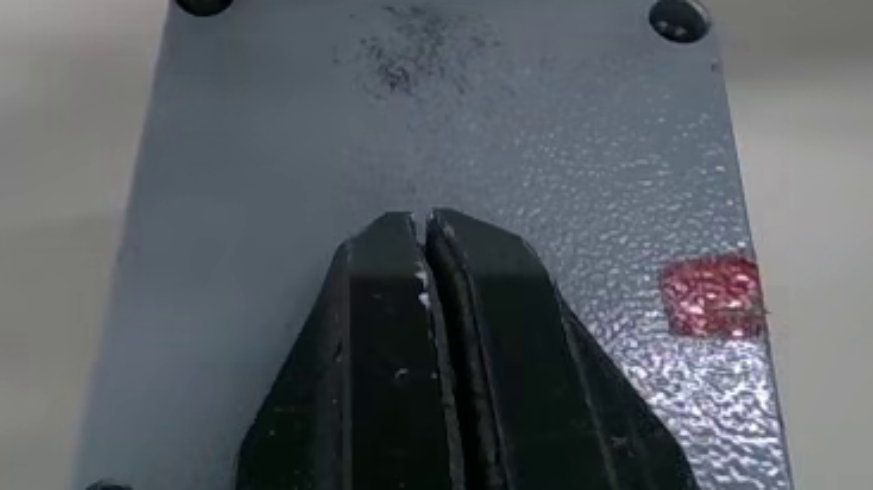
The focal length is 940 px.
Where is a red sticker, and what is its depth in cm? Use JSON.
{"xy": [710, 296], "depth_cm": 9.8}
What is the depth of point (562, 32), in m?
0.117
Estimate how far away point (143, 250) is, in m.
0.101
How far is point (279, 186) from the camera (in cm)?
10.6
